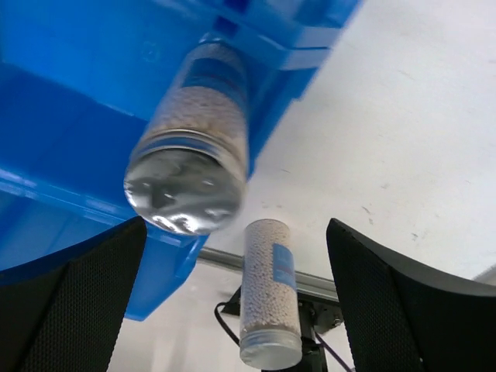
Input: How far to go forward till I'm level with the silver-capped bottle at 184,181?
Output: 0.3 inches
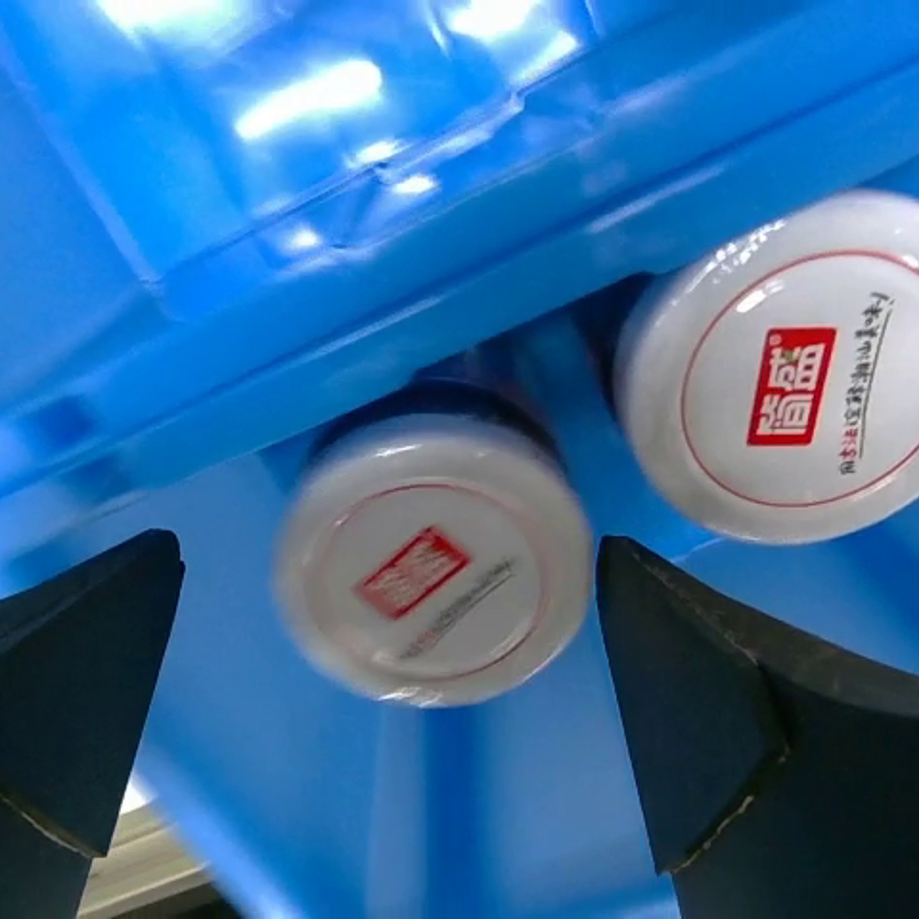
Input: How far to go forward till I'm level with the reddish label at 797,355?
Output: 0.4 inches
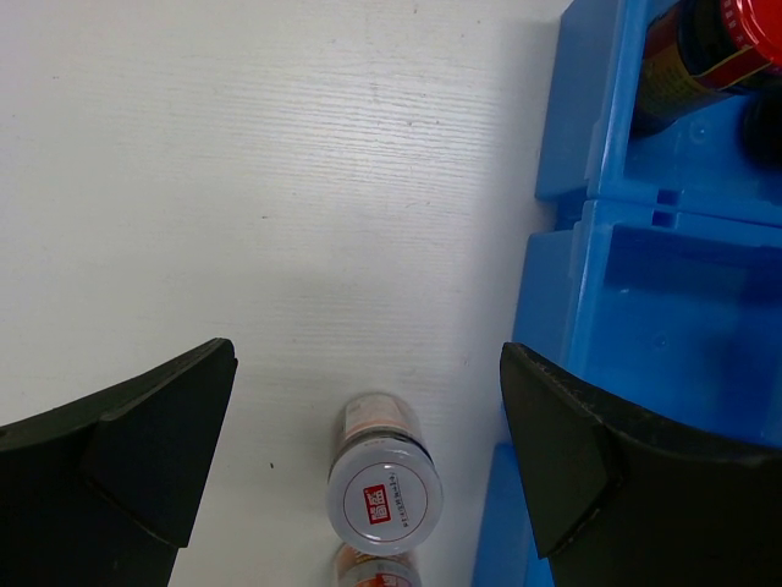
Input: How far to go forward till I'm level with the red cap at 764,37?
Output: 5.0 inches
